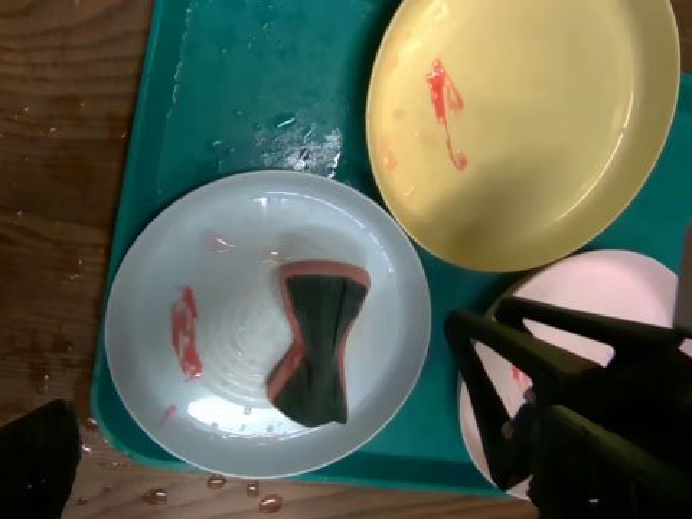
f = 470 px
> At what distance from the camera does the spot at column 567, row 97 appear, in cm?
29.1 centimeters
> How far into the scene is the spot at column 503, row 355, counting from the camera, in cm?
20.7 centimeters
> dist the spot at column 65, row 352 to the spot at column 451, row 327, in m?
0.215 meters
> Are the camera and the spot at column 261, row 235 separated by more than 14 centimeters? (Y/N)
Y
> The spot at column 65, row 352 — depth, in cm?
25.6 centimeters
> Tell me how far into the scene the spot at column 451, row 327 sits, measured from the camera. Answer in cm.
23.6 centimeters
